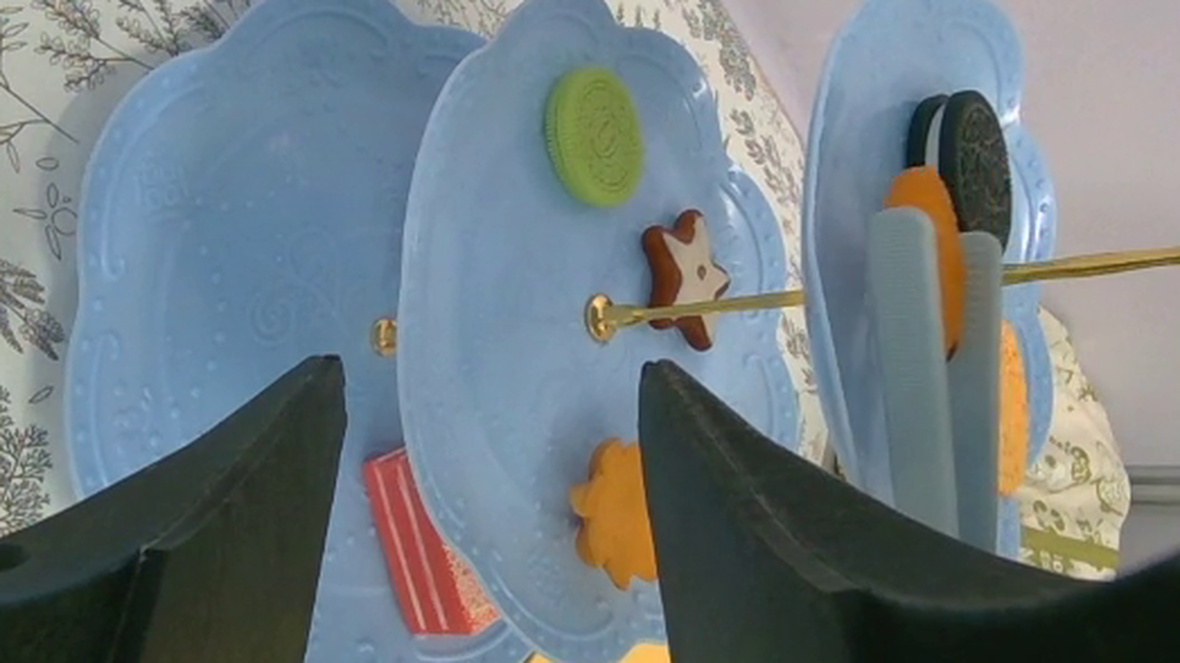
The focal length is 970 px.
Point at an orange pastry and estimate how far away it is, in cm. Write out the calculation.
Location: (605, 501)
Edges: (600, 446), (621, 587)
Size in the image = √((621 - 600)² + (587 - 446)²) = 143 px
True size ≈ 3.9 cm
Distance from the camera = focal length · true size / size in the image = 970 · 3.9 / 143 = 26.5 cm
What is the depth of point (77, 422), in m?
0.26
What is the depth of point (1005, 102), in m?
0.27
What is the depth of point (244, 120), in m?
0.33
